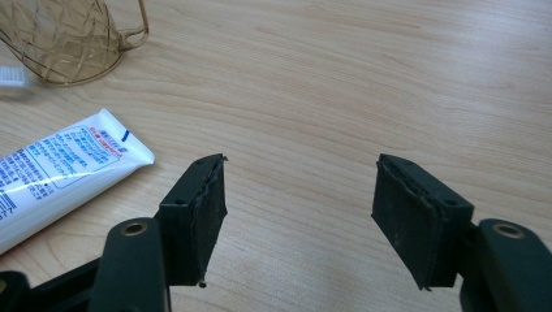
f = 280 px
| further back: point column 78, row 241 or point column 484, row 94 | point column 484, row 94 |
| further back: point column 418, row 51 or point column 264, row 147 | point column 418, row 51 |
| further back: point column 48, row 150 or point column 513, row 154 | point column 513, row 154 |
| depth of point column 100, row 164 | 6 inches |
| real distance point column 48, row 150 to point column 418, row 51 | 11 inches |
| line length point column 513, row 154 to point column 484, row 94 | 2 inches |
